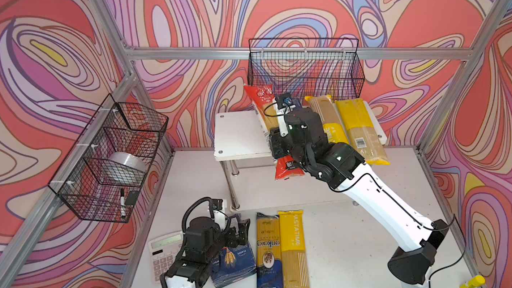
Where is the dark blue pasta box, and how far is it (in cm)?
(233, 263), 82.0 cm
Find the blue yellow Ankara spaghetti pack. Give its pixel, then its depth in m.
(270, 272), 0.846 m
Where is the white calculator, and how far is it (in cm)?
(163, 249), 89.1 cm
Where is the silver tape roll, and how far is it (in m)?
(137, 162), 0.747 m
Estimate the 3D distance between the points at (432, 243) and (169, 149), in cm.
112.2
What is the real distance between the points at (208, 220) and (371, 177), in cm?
40.9
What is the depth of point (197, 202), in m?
0.609
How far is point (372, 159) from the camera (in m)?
0.698
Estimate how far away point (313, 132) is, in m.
0.502
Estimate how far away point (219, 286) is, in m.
0.824
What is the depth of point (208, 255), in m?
0.667
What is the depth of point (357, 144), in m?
0.727
